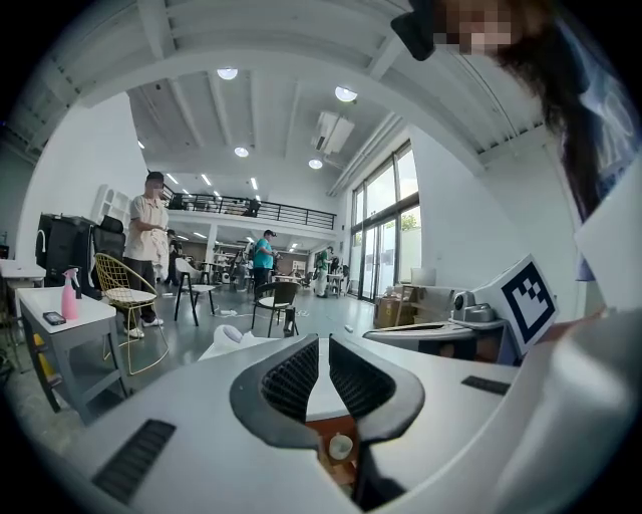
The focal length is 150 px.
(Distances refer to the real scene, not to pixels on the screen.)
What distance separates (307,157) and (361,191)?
2.71 meters

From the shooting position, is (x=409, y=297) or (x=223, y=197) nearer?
(x=409, y=297)

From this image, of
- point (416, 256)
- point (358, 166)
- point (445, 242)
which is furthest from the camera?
point (358, 166)

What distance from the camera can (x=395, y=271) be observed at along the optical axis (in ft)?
11.41

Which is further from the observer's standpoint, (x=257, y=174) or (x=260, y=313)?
(x=257, y=174)

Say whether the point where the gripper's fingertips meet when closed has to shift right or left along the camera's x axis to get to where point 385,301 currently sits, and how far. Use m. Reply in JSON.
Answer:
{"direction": "right", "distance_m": 0.978}

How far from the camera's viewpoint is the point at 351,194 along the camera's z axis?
19.595ft

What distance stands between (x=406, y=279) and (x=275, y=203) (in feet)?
19.00

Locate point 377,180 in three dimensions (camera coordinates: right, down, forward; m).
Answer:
(1.769, -2.640, 4.554)

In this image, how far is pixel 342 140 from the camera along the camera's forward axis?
4145 millimetres

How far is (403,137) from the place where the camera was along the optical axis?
3.12 meters

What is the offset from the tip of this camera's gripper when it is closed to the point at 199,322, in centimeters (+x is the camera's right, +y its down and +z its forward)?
(-156.5, 73.3, 138.7)

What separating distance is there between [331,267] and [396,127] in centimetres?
466.1

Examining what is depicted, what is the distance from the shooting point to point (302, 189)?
6435mm

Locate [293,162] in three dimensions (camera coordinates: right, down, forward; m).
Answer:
(-1.370, -4.341, 6.007)

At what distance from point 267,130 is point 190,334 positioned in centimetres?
646.6

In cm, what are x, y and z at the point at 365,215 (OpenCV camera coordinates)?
(144.2, -154.9, 508.6)

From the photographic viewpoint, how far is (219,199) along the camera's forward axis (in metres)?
5.76

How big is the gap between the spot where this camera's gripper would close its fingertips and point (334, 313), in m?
3.01

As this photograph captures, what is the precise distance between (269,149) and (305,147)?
1.62m

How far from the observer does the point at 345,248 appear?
576.7cm

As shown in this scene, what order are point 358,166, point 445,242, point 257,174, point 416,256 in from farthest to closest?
point 257,174 → point 358,166 → point 416,256 → point 445,242

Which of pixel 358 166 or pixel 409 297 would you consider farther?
pixel 358 166

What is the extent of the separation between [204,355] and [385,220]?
14.607 feet

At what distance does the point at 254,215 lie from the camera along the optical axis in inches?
238.80

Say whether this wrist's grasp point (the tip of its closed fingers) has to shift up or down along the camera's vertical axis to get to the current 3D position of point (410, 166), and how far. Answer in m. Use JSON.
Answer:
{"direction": "up", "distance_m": 2.421}

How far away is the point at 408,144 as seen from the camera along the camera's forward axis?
317.6 centimetres
